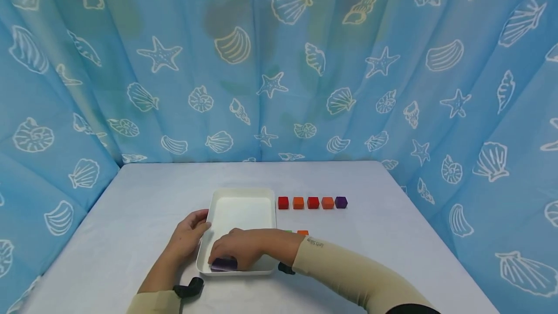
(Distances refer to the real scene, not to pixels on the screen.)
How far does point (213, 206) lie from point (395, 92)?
2.305ft

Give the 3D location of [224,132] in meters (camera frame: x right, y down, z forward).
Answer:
(-0.171, -0.094, 0.743)

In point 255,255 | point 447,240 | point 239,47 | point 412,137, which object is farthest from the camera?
point 412,137

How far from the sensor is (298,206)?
2.213ft

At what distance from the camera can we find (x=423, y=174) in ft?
2.501

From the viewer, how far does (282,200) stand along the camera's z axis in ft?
2.202

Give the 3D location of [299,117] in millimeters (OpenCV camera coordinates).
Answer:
(84, -147, 721)

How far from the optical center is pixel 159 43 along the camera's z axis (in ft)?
1.732

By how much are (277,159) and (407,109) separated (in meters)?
0.503

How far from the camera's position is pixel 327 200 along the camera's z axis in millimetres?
683

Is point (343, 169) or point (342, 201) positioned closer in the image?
point (342, 201)

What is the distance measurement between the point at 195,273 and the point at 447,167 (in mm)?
764

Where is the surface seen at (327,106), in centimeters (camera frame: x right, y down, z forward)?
(17.1, -18.1, 69.5)

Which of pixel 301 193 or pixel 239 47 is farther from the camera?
pixel 301 193

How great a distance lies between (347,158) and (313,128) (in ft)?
0.773

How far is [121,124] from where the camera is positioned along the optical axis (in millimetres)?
687

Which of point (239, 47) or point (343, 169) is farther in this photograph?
point (343, 169)

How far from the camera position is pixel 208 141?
0.756 m

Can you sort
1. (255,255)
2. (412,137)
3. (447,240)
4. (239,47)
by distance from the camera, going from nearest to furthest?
1. (255,255)
2. (239,47)
3. (447,240)
4. (412,137)

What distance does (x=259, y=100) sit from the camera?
67.0 cm

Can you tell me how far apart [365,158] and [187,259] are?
736 mm

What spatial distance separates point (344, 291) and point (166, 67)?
0.682 meters

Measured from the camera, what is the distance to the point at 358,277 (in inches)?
13.94
